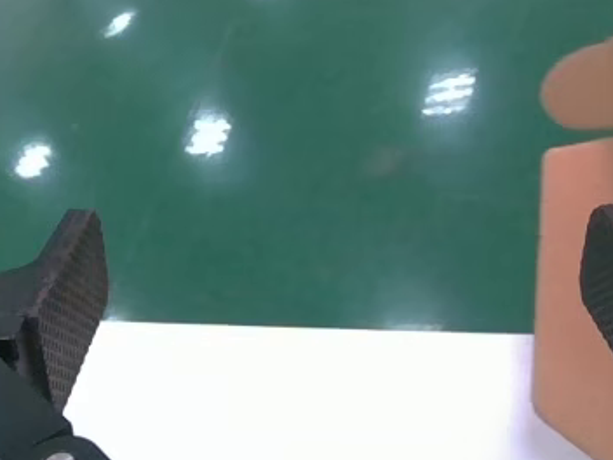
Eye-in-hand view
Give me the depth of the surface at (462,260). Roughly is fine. 133 cm
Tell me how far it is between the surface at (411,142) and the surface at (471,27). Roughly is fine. 32 cm
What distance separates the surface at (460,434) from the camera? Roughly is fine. 44 cm
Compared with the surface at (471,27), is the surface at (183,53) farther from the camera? Yes
